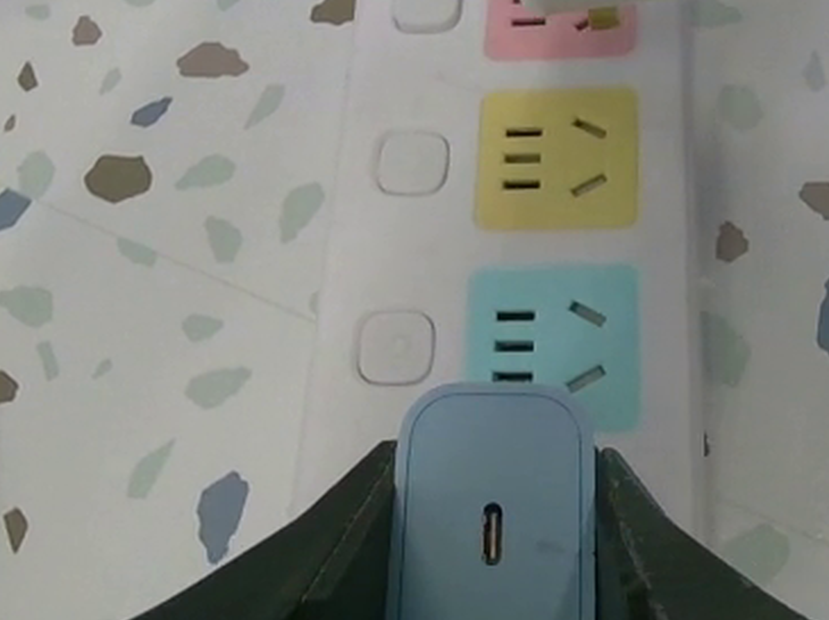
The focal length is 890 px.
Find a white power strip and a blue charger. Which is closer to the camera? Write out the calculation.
White power strip: at (409, 253), depth: about 18.2 cm
Blue charger: at (491, 573), depth: about 11.7 cm
Compare the depths: 11.7 < 18.2
Answer: blue charger
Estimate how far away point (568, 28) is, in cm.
19.7
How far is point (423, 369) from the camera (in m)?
0.174
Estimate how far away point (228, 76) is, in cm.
24.0
